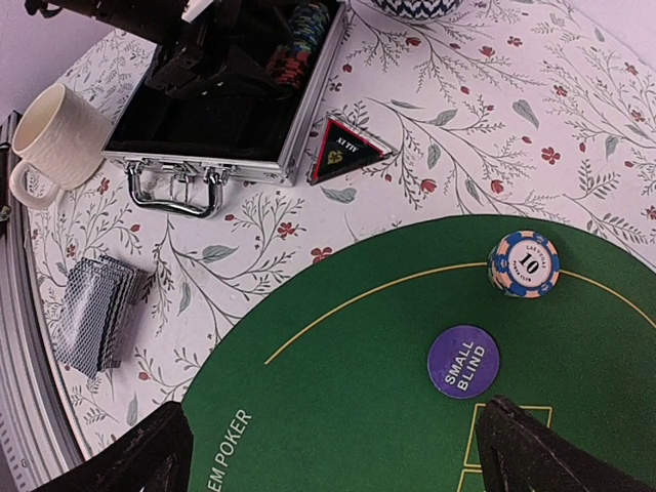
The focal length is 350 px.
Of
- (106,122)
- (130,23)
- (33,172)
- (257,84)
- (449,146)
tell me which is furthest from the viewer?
(33,172)

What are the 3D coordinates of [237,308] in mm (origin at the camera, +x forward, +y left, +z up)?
(245, 67, -47)

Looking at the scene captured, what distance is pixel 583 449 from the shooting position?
6.49 inches

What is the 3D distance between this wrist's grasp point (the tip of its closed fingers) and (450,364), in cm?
13.3

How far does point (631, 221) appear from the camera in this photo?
207 millimetres

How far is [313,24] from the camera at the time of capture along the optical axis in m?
0.276

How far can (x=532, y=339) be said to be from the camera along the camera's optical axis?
19.8cm

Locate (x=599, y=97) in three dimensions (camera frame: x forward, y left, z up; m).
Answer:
(0.245, -0.258, 0.139)

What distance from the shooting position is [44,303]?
11.22 inches

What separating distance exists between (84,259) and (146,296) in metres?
0.071

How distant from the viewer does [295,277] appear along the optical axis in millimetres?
243

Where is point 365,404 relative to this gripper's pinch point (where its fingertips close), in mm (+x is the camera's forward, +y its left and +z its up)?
(113, -21, -50)

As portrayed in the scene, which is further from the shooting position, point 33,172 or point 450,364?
point 33,172

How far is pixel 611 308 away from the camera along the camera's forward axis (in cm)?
19.1

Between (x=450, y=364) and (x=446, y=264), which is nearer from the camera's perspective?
(x=450, y=364)

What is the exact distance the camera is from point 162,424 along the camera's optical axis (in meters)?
0.080

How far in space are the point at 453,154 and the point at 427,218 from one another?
0.059 metres

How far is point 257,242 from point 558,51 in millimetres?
350

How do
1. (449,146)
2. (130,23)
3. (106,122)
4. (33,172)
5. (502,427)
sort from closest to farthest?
(502,427) → (130,23) → (449,146) → (106,122) → (33,172)

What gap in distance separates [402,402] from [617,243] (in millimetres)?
202

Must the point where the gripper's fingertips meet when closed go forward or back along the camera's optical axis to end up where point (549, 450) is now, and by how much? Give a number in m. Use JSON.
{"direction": "back", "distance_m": 0.035}

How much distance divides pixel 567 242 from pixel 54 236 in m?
0.492

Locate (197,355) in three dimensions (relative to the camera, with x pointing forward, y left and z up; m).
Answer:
(0.239, 0.099, -0.083)

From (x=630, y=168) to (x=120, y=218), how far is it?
0.470 meters

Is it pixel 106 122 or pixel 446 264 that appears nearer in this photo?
pixel 446 264

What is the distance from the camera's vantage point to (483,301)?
0.698 ft

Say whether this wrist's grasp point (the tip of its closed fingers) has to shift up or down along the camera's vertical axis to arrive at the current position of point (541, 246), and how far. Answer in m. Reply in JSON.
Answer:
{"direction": "up", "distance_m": 0.051}
